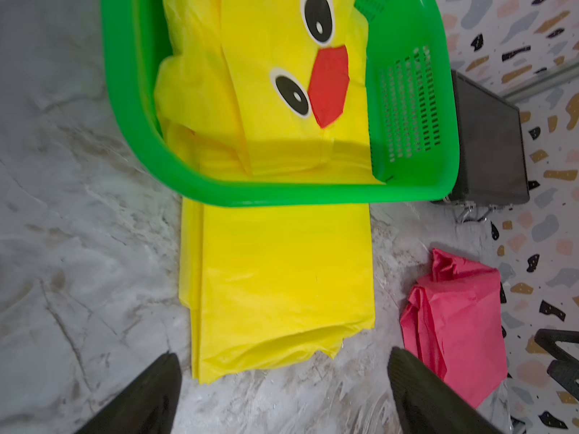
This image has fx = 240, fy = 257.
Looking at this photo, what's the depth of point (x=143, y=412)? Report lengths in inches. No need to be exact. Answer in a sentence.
The estimated depth of point (x=143, y=412) from the camera is 3 in.
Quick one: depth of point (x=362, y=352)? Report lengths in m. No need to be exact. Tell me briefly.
Looking through the camera, point (x=362, y=352) is about 0.33 m away.
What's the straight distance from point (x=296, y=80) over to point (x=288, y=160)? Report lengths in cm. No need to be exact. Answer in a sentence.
The real-world distance between point (x=296, y=80) and point (x=288, y=160) is approximately 8 cm.
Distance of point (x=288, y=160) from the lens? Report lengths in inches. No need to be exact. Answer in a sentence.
From where the picture was taken, point (x=288, y=160) is about 10 in away.
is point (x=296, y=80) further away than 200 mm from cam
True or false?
True
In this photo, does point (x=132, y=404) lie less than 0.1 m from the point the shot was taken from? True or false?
True
